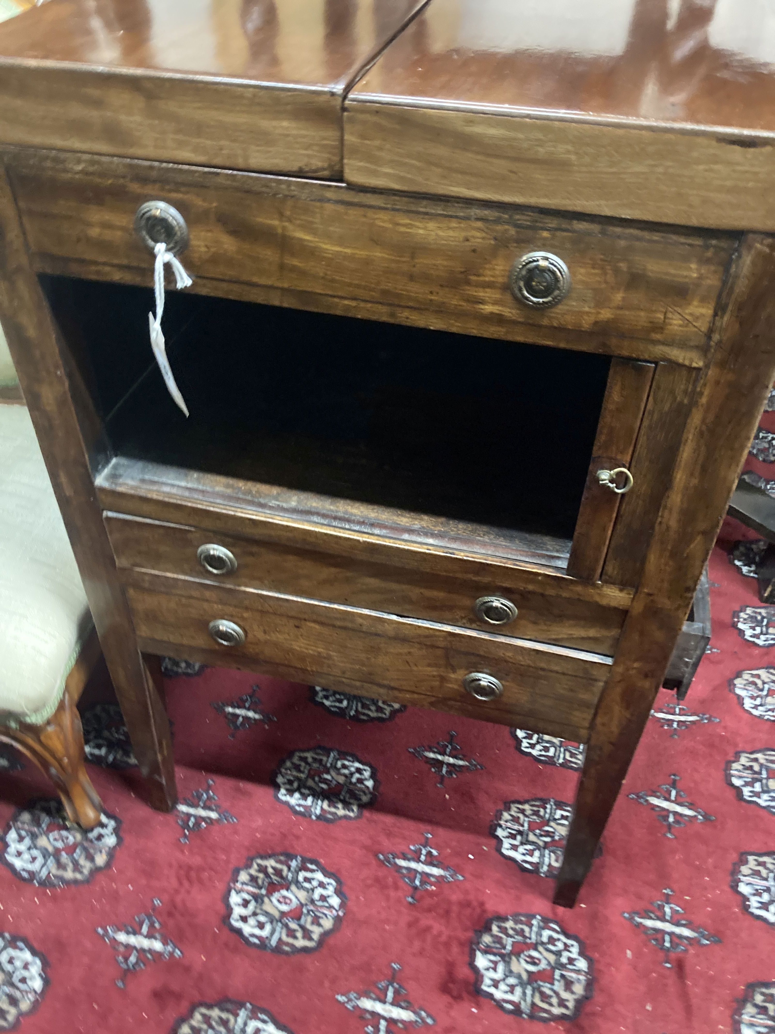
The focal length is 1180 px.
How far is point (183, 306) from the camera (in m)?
1.194
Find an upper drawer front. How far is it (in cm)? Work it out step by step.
Position in the image: (379, 255)
Opposite edges: (18, 198), (710, 301)
Apparent size = √((710 - 18)² + (301 - 198)²) = 700 px
Real size ≈ 49.8 cm
Depth = focal length · real size / apparent size = 1180 · 49.8 / 700 = 83.9 cm
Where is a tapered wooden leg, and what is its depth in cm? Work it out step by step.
Position in the image: (599, 784)
Opposite edges: (562, 906), (666, 662)
Apparent size = √((666 - 562)² + (906 - 662)²) = 265 px
Real size ≈ 25.1 cm
Depth = focal length · real size / apparent size = 1180 · 25.1 / 265 = 111.8 cm
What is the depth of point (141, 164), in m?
0.840
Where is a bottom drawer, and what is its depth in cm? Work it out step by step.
Position in the image: (374, 655)
Opposite edges: (130, 605), (597, 696)
Apparent size = √((597 - 130)² + (696 - 605)²) = 476 px
Real size ≈ 44.0 cm
Depth = focal length · real size / apparent size = 1180 · 44.0 / 476 = 109.1 cm
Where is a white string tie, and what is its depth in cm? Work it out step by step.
Position in the image: (160, 309)
Opposite edges: (162, 241), (187, 415)
Apparent size = √((187 - 162)² + (415 - 241)²) = 176 px
Real size ≈ 13.1 cm
Depth = focal length · real size / apparent size = 1180 · 13.1 / 176 = 87.8 cm
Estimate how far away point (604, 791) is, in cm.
112.6
